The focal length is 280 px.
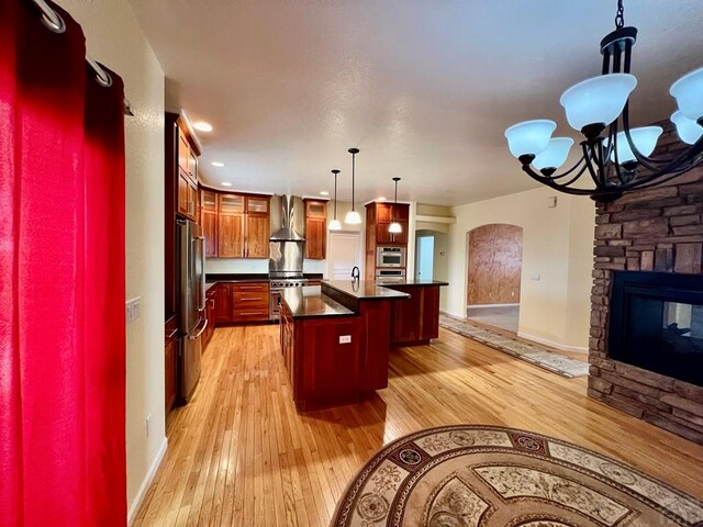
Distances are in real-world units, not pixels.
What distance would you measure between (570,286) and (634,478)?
10.2ft

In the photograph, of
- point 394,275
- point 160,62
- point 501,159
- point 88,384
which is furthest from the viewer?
point 394,275

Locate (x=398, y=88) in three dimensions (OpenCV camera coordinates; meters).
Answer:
(0.34, -1.29, 2.08)

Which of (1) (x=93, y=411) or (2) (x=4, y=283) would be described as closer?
(2) (x=4, y=283)

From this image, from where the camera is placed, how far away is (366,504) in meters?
1.66

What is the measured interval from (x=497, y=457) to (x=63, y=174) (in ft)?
9.14

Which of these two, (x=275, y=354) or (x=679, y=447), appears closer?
(x=679, y=447)

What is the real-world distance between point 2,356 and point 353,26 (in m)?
1.89

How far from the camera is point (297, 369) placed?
2.62m

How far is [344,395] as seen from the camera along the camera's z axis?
9.36 ft

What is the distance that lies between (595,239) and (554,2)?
2570mm

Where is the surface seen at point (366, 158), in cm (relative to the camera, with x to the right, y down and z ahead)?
(19, -136, 367)

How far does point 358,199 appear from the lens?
636 centimetres

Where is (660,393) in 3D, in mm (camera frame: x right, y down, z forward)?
(2720, 1145, 2482)

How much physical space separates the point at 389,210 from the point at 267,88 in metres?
4.40

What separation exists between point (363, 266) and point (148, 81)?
5.42m

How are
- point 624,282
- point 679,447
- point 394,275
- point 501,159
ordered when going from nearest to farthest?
1. point 679,447
2. point 624,282
3. point 501,159
4. point 394,275

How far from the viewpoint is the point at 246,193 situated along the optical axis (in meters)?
5.76

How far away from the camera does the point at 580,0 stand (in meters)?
1.33

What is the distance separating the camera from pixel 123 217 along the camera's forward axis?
46.8 inches

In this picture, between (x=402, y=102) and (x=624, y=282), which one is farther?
(x=624, y=282)

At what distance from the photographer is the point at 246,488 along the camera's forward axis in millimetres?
1757

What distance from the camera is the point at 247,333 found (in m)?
5.06
